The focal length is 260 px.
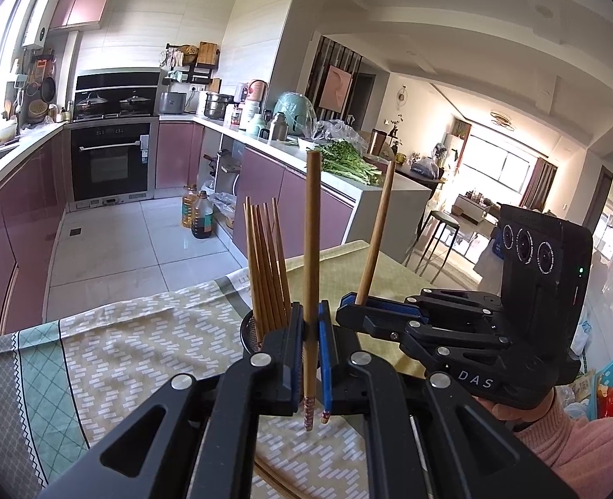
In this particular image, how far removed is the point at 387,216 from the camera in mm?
952

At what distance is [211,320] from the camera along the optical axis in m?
0.323

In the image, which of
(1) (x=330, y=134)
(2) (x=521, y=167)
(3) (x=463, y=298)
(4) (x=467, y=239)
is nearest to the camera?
(3) (x=463, y=298)

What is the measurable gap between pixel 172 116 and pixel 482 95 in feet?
13.474

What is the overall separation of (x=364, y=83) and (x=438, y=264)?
122.76 inches

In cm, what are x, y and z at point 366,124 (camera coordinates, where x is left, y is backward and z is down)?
(-103.0, -397.8, -213.6)

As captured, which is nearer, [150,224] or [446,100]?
[150,224]

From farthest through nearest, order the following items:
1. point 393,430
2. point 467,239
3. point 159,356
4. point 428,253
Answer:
point 467,239
point 428,253
point 159,356
point 393,430

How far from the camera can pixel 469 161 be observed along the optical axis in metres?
5.430

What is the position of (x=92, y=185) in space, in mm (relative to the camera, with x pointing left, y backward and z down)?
(1789, -1546, -519)

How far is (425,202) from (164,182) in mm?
2079

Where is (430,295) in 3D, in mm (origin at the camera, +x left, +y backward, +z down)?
(-93, -176, 35)

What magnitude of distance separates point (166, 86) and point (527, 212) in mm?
2796

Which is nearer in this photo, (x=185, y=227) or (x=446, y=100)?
(x=185, y=227)

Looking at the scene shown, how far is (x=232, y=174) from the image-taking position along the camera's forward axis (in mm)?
1623

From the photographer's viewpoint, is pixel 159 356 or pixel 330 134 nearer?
pixel 159 356

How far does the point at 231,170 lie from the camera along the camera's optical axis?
159.7cm

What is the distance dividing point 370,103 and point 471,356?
462.0 cm

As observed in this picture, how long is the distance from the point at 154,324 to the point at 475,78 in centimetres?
429.9

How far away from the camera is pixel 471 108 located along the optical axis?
4219 mm

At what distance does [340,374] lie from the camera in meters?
0.076

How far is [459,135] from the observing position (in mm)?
5438

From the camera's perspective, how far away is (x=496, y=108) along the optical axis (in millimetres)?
3382
